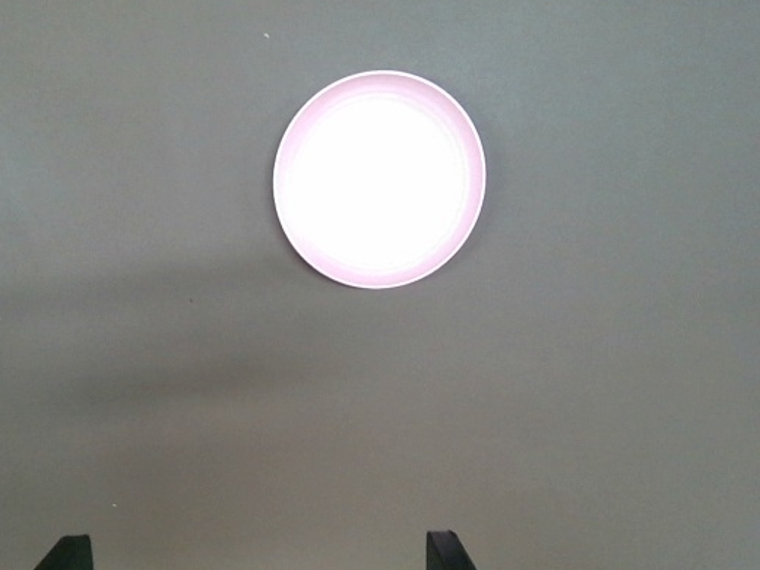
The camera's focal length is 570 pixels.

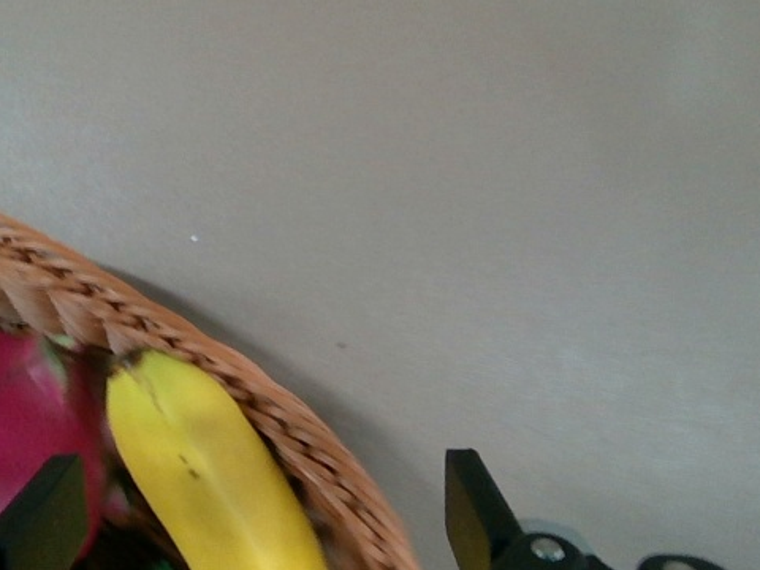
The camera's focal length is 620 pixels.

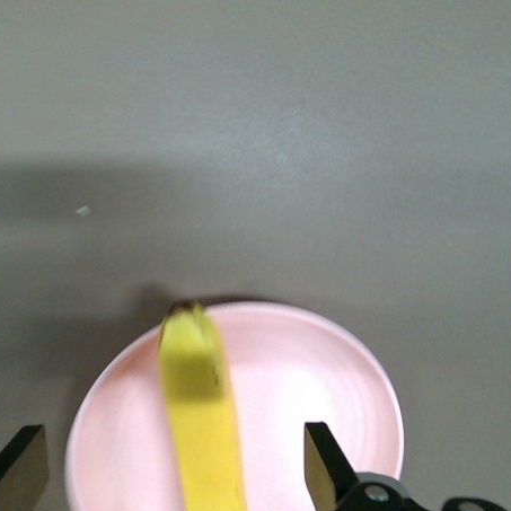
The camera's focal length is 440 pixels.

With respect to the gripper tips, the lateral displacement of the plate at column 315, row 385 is 3.1 inches right.
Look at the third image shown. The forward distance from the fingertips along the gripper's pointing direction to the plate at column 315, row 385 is 3.7 inches.
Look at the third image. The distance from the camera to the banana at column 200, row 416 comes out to 9.6 inches.
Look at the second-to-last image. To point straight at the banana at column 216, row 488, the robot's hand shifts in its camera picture down.
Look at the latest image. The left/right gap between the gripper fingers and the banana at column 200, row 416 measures 0.4 inches right.
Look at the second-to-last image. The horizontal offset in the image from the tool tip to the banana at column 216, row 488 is 0.7 inches left.
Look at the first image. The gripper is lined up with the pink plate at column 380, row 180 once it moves 3.7 inches right and 6.4 inches up.
